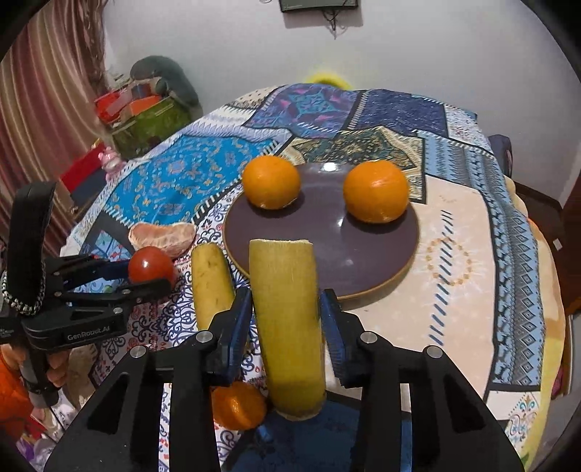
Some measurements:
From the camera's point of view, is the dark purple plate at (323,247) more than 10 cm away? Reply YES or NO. YES
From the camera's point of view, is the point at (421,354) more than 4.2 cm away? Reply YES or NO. YES
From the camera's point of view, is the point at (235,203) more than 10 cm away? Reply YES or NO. YES
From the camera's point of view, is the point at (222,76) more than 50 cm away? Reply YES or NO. YES
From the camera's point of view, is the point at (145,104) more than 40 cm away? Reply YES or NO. YES
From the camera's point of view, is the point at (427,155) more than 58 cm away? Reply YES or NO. NO
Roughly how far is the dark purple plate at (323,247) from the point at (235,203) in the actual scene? About 10.9 cm
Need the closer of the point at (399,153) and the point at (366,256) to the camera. The point at (366,256)
